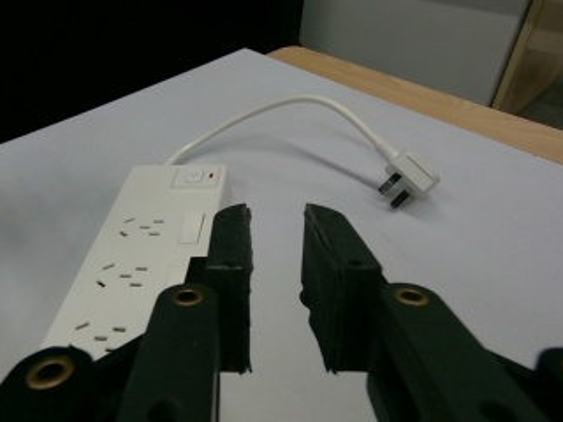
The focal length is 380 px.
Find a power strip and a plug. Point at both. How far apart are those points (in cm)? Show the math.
Power strip: pixel (155, 229), depth ≈ 27.3 cm
Plug: pixel (414, 178), depth ≈ 28.1 cm
Difference across the image ≈ 19.2 cm
Depth difference = 28.1 - 27.3 = 0.8 cm
Straight-line distance = sqrt(difference across the image^2 + depth difference^2) = sqrt(19.2^2 + 0.8^2) = 19.2 cm
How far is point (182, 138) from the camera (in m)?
0.407
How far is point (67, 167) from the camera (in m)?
0.385
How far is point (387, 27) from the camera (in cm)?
137.4
